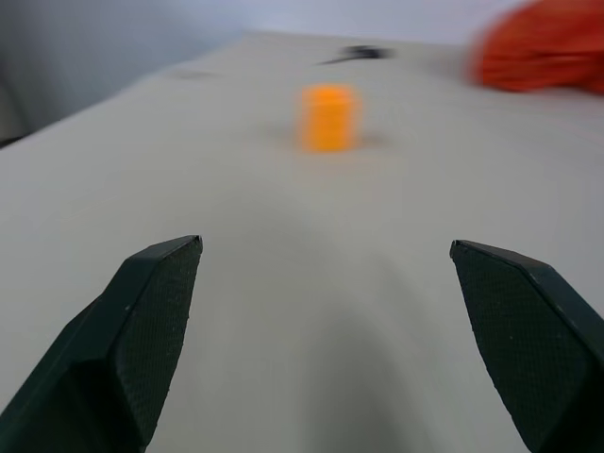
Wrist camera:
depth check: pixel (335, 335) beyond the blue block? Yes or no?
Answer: I can't see the blue block here.
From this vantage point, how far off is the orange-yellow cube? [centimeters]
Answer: 25.4 cm
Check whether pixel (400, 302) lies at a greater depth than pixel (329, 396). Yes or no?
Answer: Yes
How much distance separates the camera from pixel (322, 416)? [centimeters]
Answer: 10.8 cm
